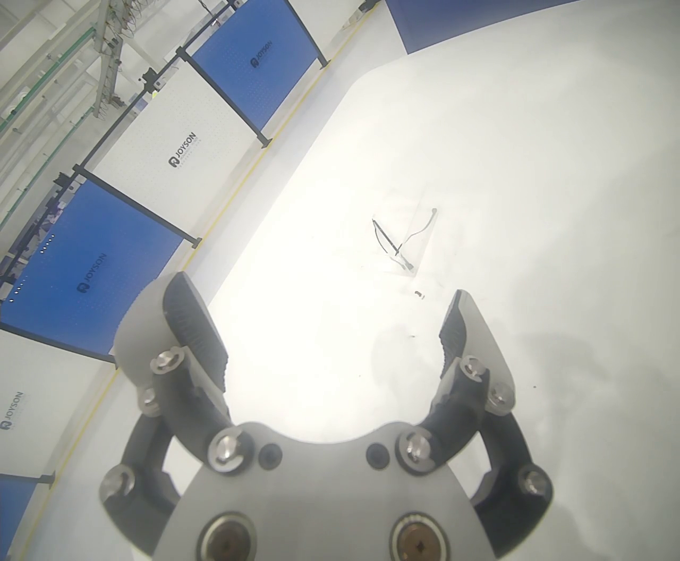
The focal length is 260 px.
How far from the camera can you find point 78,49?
11.202ft

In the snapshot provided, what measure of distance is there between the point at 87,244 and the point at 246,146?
6.261 feet

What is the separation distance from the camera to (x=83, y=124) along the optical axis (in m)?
3.64

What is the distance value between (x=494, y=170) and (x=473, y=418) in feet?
0.96

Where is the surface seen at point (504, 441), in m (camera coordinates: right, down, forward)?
(0.051, 0.047, 0.071)

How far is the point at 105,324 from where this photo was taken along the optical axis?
2.44 meters

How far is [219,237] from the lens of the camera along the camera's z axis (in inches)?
100.47

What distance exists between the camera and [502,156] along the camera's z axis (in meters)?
0.27

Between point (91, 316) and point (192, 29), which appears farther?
point (192, 29)

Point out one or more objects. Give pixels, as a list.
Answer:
- clear square sheet (420, 248)
- thin black zip tie (389, 244)

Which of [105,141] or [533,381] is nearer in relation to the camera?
[533,381]

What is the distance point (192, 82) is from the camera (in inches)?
94.52

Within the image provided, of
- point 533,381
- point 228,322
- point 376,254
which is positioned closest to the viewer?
point 533,381

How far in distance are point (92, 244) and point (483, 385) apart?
306.9 cm

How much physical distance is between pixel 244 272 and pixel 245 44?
3403 mm

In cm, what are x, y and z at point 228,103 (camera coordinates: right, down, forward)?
(-110.1, -191.9, 267.3)

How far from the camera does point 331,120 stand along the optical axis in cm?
58.6

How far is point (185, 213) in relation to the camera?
272.0 cm
